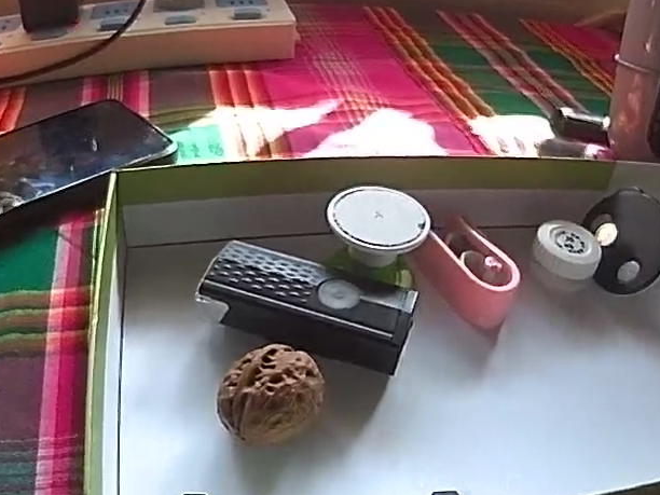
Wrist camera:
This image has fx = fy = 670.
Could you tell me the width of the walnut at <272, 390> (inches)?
1.1 inches
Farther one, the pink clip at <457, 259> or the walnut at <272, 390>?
The pink clip
